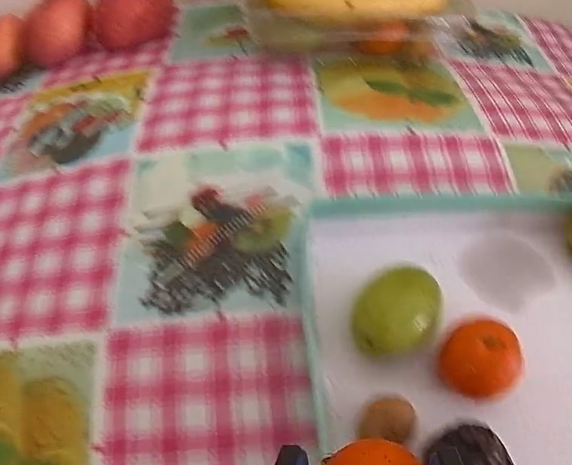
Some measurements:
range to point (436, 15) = 0.335 metres
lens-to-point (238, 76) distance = 0.351 metres
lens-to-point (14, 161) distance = 0.312 metres
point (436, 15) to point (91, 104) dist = 0.281 metres
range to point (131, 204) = 0.277 metres
